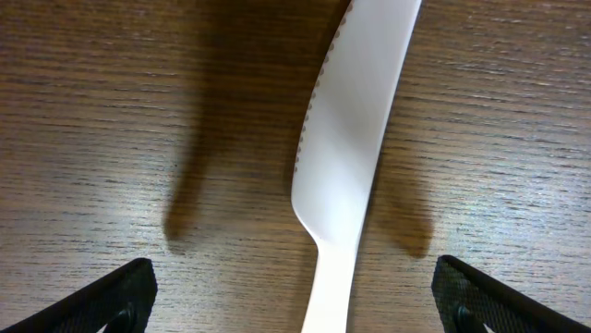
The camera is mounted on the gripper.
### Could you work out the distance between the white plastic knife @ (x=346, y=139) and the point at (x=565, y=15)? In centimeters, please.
approx 5.7 cm

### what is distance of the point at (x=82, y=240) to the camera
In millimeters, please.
It's about 104 mm away.

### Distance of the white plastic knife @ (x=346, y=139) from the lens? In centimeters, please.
8.1 cm, roughly.

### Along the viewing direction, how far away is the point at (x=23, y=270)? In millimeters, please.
It's about 112 mm away.

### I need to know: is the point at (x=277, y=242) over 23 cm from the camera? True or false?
false

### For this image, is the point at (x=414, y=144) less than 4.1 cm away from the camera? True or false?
false

